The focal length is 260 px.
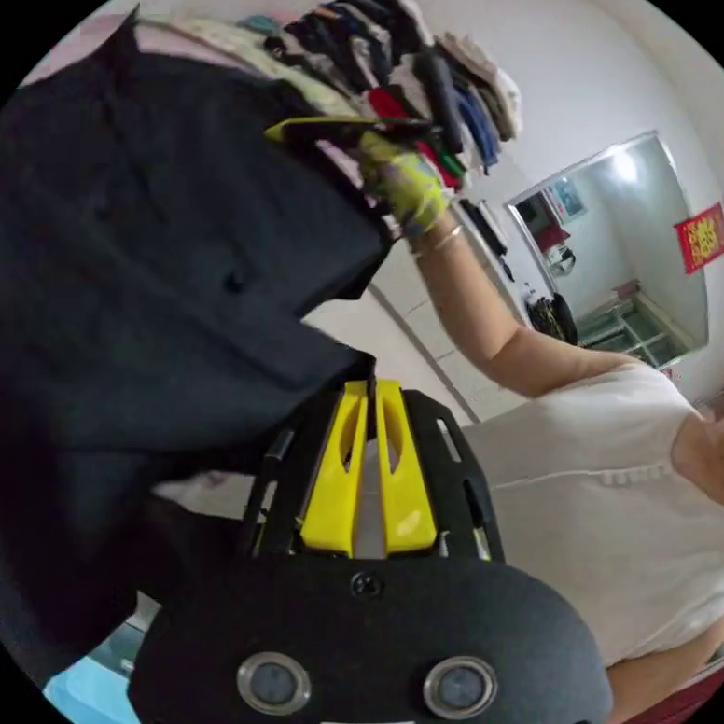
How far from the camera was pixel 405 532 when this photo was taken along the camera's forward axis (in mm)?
59

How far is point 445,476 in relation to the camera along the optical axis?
0.073 m

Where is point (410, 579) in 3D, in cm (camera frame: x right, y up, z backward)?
(0.9, -4.5, -4.2)

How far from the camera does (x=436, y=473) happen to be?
0.074 m

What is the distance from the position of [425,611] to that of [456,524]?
27 millimetres

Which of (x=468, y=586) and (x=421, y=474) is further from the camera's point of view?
(x=421, y=474)

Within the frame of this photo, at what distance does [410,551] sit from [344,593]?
0.022 meters

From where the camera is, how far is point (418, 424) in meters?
0.092

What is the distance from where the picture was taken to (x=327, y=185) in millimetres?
208

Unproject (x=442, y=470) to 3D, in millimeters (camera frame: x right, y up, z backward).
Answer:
(25, -34, -75)

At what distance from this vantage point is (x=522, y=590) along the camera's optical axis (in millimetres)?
37

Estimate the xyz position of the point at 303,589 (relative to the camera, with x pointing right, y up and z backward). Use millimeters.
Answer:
(-13, -46, -41)

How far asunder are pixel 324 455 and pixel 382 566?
0.137 feet

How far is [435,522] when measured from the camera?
61 mm

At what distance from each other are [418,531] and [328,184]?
26.1 centimetres

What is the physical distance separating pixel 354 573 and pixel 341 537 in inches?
0.54

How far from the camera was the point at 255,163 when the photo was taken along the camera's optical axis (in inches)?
6.06

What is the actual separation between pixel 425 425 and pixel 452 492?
0.028 metres

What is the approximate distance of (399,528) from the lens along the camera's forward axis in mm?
60
